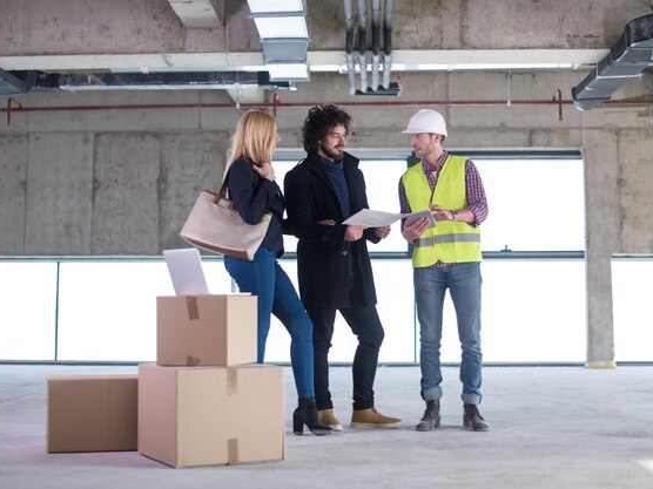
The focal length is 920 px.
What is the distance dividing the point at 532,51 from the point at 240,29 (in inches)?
93.9

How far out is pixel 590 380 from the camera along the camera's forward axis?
7.96 meters

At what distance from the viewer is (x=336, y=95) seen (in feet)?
34.8

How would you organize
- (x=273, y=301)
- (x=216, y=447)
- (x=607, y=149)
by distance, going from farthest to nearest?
(x=607, y=149)
(x=273, y=301)
(x=216, y=447)

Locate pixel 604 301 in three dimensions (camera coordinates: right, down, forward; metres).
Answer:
(3.12, 0.65, 10.36)

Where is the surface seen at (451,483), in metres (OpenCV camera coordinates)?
(0.39, 0.74, 2.85)

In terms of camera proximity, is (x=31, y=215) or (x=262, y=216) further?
(x=31, y=215)

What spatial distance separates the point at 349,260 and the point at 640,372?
5.96m

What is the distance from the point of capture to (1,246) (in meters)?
10.7

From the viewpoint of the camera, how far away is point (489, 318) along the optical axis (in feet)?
34.7

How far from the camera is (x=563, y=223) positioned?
10.6m

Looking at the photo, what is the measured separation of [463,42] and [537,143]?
132 inches

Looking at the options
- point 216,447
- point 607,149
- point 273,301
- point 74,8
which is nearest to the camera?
point 216,447

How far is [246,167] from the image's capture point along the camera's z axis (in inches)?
147

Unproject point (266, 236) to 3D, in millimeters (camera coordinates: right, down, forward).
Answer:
(-248, -34, 3775)

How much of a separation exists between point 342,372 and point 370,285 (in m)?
4.99

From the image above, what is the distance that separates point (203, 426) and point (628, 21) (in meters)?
5.69

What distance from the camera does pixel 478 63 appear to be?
7912 millimetres

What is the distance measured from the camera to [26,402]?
5.73 metres

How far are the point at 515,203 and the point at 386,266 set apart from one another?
65.5 inches

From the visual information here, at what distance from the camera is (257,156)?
12.4ft

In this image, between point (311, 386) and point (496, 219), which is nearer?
point (311, 386)

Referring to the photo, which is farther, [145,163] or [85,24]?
[145,163]
